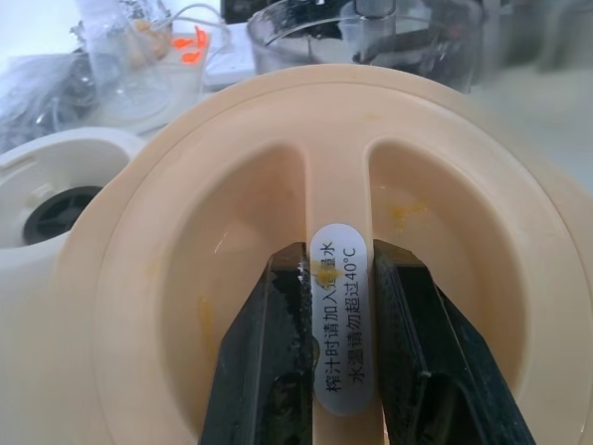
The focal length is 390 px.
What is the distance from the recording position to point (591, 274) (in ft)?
0.310

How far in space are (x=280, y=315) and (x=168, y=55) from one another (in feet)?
2.155

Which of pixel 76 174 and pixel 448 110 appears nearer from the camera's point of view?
pixel 448 110

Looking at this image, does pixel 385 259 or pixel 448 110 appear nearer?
pixel 385 259

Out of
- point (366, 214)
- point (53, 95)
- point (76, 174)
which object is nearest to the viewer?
point (366, 214)

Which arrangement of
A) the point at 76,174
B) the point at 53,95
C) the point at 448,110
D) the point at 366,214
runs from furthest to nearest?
the point at 53,95 → the point at 76,174 → the point at 448,110 → the point at 366,214

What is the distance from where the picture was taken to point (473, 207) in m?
0.104

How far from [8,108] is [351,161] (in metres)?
0.536

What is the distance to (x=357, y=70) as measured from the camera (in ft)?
0.393

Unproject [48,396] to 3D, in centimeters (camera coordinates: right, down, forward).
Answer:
(-5.4, 3.8, 8.6)

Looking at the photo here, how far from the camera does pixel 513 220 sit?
3.94 inches

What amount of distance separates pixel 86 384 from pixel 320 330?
53 mm

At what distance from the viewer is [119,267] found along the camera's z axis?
3.73 inches

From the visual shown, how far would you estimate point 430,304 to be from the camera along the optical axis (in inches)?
2.75

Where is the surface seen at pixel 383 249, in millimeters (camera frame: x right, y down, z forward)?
(20, 6, 91)

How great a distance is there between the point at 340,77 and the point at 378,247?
0.057 m

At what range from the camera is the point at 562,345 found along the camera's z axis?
0.288ft

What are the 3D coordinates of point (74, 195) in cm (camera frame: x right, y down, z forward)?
(-11.9, -1.4, 21.0)

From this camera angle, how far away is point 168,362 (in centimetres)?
9.0

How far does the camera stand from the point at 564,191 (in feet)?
0.343

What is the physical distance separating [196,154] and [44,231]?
12.7 cm

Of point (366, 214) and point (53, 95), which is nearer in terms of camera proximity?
point (366, 214)

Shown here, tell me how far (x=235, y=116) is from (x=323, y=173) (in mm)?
34
